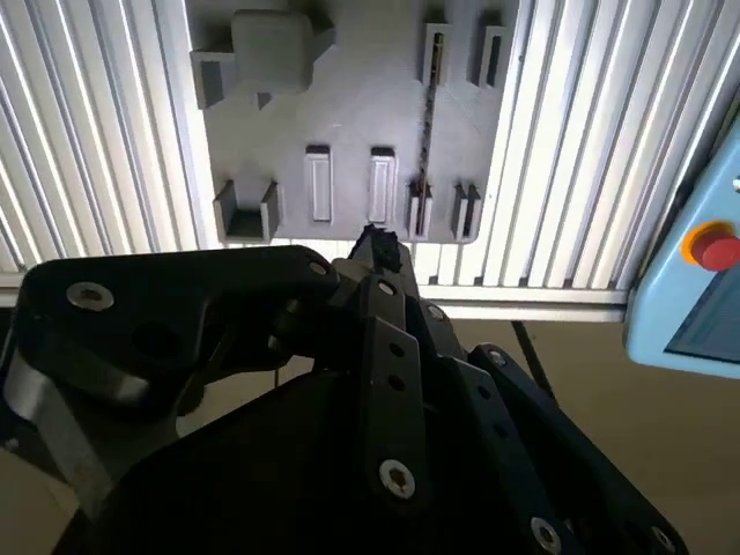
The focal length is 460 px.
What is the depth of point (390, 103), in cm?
31.6
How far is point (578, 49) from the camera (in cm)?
30.4
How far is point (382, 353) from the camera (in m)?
0.088
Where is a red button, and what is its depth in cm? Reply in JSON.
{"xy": [715, 249], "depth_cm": 32.6}
